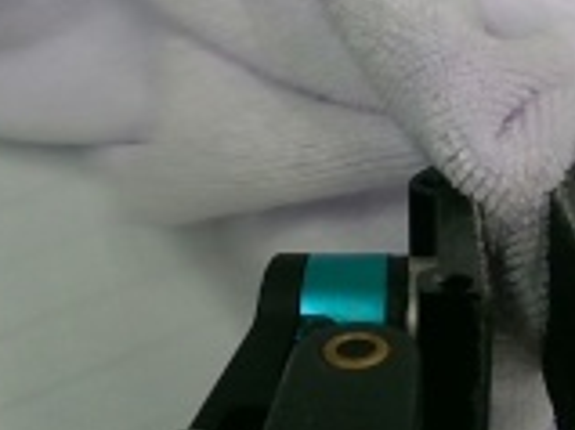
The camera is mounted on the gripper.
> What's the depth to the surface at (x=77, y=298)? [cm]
About 21.6 centimetres
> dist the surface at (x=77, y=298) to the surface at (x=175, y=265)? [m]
About 0.026 metres
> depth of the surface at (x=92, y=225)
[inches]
About 8.9 inches
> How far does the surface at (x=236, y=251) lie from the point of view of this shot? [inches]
About 8.3 inches
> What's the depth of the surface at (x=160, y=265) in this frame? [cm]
About 21.5 centimetres
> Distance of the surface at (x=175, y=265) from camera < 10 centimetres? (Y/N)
N
